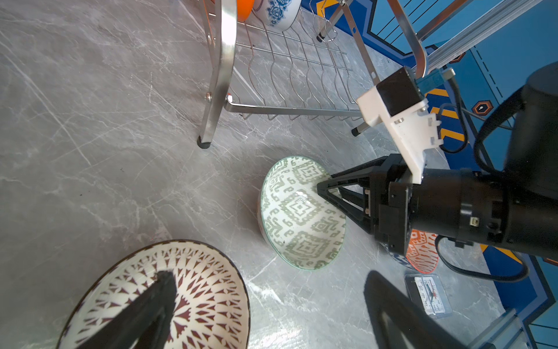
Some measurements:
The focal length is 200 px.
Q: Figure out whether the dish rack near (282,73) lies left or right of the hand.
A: Right
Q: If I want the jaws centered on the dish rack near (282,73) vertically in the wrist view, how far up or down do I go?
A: 8 centimetres up
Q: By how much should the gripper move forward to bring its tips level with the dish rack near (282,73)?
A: 33 centimetres
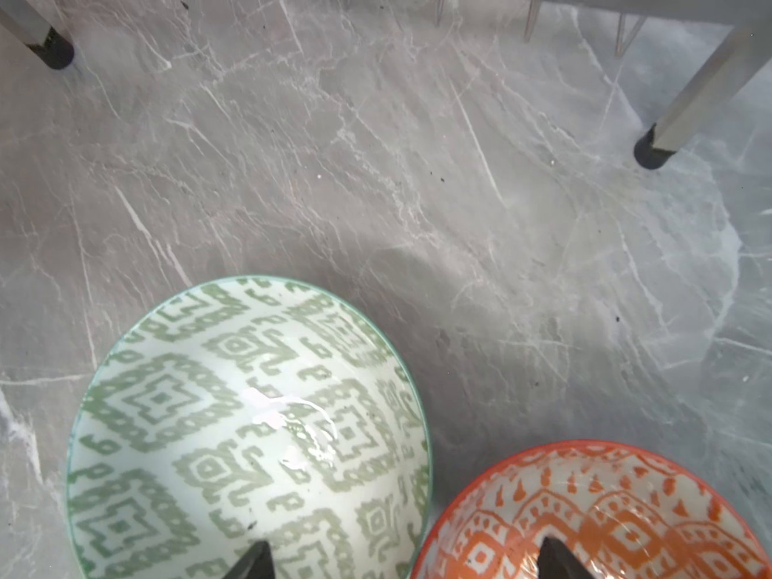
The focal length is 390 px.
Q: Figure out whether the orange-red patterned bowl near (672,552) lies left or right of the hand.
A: Right
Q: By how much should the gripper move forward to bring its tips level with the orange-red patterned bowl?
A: 3 centimetres
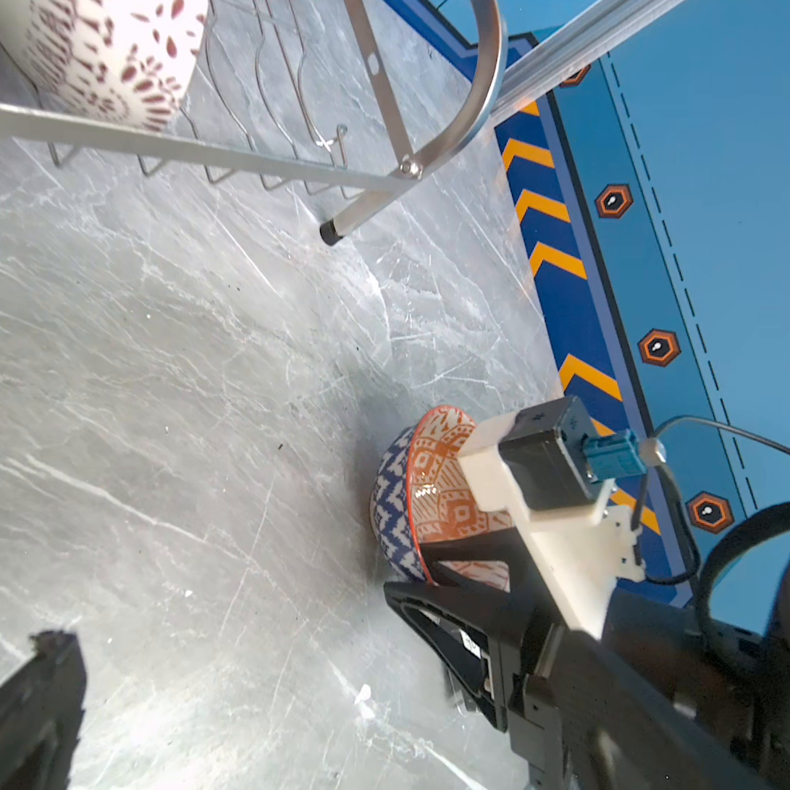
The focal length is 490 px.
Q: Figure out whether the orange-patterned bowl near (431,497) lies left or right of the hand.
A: Right
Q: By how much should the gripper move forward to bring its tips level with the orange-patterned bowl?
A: 18 centimetres
